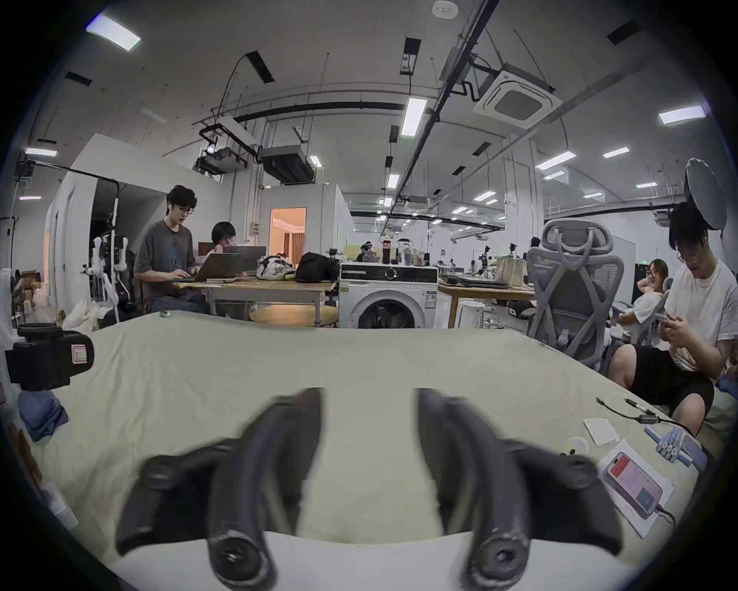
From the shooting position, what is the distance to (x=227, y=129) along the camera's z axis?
291.9 cm

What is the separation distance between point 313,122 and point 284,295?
21.002 feet

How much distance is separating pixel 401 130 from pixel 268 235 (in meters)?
4.531

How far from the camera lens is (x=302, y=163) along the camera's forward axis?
4.656m

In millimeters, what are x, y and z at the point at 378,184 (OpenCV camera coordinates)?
(371, -4344, 7837)

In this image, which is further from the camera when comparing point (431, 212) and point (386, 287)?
point (431, 212)

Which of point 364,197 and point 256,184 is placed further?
point 364,197

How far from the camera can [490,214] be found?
7458mm

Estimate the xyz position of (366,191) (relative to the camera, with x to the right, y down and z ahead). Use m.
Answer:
(-0.079, -4.051, 7.915)

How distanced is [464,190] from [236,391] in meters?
9.330

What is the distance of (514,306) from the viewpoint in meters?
3.555

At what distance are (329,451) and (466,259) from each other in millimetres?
8248

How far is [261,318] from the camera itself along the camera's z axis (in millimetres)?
1489

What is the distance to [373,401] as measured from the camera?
16.99 inches

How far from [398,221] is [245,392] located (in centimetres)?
824.4

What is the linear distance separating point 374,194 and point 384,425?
868.0 centimetres

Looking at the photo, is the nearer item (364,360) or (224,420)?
(224,420)

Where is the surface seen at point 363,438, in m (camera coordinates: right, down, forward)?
(-0.009, 0.239, 0.319)

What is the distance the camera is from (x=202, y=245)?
4.016 meters

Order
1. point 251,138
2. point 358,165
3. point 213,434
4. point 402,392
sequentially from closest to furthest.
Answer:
point 213,434
point 402,392
point 251,138
point 358,165

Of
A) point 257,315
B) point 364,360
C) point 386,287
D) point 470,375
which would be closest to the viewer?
point 470,375

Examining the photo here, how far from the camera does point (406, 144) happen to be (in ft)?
20.532

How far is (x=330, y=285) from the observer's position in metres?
1.125
